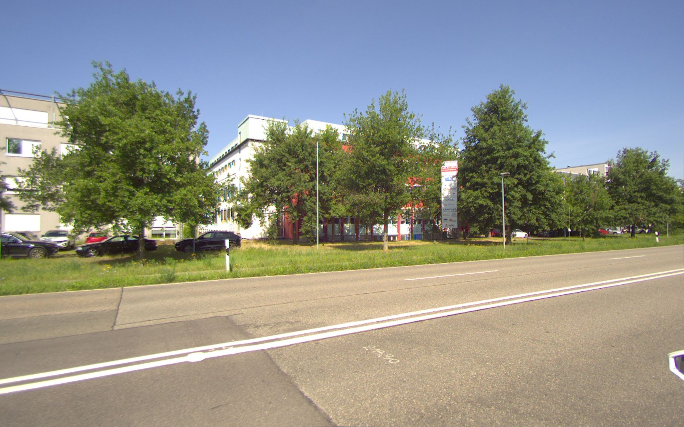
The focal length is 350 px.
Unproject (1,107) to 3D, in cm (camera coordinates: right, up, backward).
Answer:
(-3182, 963, -3249)

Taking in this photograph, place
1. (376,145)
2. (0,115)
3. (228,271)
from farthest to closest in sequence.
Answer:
1. (0,115)
2. (376,145)
3. (228,271)

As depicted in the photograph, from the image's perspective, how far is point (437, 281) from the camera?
840cm

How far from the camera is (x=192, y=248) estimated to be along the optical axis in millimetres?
24826

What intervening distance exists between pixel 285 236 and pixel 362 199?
25.7m

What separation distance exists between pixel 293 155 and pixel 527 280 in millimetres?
29284

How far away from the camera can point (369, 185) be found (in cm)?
2294

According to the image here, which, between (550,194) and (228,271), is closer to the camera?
(228,271)

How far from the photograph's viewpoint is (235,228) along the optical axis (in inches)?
1953

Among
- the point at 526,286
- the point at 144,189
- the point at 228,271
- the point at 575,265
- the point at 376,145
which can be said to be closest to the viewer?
the point at 526,286

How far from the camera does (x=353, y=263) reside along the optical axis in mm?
12785

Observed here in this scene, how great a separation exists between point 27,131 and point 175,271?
3278 cm

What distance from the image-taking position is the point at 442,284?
8051 mm

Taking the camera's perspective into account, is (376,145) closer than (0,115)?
Yes

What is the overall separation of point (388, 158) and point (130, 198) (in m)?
14.4

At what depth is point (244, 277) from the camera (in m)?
9.80

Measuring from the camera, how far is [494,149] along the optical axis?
30.3 m

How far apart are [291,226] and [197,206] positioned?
93.5ft

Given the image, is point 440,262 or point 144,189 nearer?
point 440,262

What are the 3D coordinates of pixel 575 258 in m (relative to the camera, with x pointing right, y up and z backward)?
(9.57, -1.68, -14.54)

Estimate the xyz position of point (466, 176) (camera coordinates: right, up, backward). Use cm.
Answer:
(1149, 362, -3316)

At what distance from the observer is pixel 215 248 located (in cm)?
2524

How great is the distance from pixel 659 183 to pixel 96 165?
2315 inches
